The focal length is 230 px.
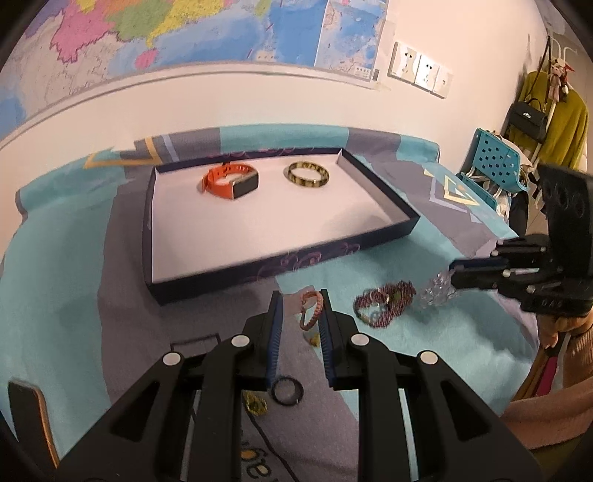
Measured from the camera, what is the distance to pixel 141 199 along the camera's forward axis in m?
0.236

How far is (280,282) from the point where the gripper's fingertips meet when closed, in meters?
0.068

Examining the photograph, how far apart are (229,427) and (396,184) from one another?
1.316 feet

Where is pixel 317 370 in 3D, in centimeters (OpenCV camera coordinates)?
(1.4, 9.5, 14.7)

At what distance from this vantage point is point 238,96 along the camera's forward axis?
0.998 ft

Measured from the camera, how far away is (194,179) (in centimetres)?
27.5

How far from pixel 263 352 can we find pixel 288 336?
9.5 cm

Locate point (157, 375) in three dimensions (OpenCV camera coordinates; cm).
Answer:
(-4.6, 4.5, 5.4)

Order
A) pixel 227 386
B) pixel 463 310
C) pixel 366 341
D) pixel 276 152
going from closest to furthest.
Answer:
pixel 227 386, pixel 366 341, pixel 463 310, pixel 276 152

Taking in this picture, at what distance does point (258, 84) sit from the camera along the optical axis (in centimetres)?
30.3

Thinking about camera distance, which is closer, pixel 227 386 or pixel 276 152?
pixel 227 386

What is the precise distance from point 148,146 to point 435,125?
708mm

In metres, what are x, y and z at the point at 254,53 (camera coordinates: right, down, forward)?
(-0.067, -0.288, 0.260)

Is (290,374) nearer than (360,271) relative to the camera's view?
Yes

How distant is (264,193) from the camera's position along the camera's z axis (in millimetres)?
278

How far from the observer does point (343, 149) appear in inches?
14.09

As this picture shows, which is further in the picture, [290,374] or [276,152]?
[276,152]

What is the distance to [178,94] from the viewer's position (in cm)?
25.8

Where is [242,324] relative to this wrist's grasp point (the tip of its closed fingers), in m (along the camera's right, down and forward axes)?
(-0.042, 0.030, 0.033)

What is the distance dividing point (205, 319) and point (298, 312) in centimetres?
8.2

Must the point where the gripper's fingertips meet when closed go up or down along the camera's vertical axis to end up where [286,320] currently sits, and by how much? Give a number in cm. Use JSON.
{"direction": "down", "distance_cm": 2.9}

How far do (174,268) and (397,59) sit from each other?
54.4 cm

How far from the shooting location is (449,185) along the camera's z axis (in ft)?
1.398

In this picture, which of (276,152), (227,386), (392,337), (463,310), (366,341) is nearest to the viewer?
(227,386)

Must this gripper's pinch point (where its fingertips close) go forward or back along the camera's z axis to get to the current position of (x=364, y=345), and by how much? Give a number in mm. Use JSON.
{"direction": "back", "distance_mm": 57}

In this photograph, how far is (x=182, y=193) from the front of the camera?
0.834 ft

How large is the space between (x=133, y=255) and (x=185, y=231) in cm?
6.1
